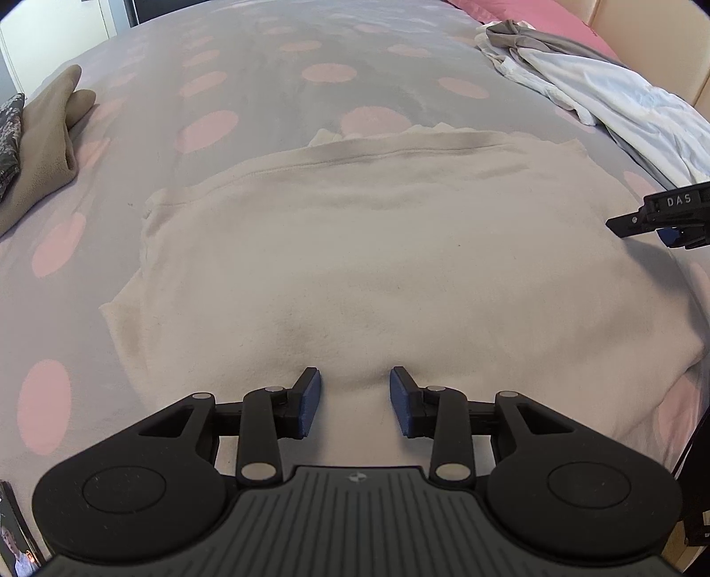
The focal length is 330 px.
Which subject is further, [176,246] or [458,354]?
[176,246]

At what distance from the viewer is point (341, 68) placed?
14.54 inches

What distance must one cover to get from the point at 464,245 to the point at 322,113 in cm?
21.0

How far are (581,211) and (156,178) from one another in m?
0.382

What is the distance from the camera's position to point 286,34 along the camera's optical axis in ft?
1.524

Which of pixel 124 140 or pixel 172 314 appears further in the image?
pixel 124 140

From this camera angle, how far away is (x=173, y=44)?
0.491 meters

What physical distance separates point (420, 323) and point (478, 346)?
0.035m

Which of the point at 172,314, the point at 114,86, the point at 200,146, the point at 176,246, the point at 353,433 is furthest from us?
the point at 114,86

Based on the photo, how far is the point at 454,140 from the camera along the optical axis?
0.881ft

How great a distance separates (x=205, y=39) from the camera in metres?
0.481

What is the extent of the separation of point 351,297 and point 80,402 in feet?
0.635

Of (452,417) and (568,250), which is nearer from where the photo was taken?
(452,417)

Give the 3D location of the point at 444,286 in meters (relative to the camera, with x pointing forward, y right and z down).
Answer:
(0.188, 0.051, -0.006)

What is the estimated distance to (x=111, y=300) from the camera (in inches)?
7.40

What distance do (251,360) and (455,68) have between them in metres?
0.497

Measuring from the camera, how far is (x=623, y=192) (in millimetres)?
264

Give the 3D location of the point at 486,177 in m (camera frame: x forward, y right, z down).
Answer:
(0.250, 0.108, -0.101)

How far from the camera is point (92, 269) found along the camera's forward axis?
19.9 centimetres

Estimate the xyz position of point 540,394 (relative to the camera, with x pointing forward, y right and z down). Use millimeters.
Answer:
(161, 104, 55)

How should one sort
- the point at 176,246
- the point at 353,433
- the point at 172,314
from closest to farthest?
1. the point at 353,433
2. the point at 172,314
3. the point at 176,246

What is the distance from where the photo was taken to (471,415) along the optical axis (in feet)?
0.303

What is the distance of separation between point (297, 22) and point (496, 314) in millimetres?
720
